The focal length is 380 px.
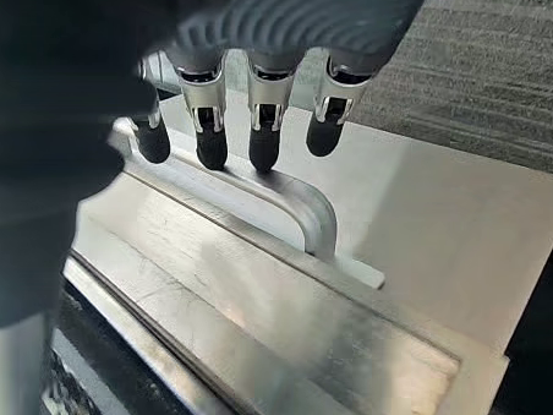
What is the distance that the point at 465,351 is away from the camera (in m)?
0.105

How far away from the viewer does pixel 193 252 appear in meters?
0.128

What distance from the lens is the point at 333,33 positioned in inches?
3.15

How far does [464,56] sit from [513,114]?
4.12 inches

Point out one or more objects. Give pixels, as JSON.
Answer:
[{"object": "metal handle", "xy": [267, 196]}]

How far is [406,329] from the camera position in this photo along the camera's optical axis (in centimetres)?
11.2

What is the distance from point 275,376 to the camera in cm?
9.1

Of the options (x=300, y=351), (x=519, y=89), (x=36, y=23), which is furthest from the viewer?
(x=519, y=89)

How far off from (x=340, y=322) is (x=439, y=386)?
2.7cm

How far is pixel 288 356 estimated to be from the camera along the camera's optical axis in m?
0.098

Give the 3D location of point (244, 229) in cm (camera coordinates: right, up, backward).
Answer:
(-1.1, -0.8, -13.2)

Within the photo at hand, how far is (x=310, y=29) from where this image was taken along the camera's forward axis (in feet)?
0.253

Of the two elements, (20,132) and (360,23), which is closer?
(20,132)

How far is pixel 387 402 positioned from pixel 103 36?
3.75 inches

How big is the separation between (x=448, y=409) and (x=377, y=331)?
2.4 cm

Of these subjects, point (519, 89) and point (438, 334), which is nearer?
point (438, 334)

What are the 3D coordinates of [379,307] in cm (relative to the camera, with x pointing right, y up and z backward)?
(3.0, -3.0, -11.6)

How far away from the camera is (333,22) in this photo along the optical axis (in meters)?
0.075
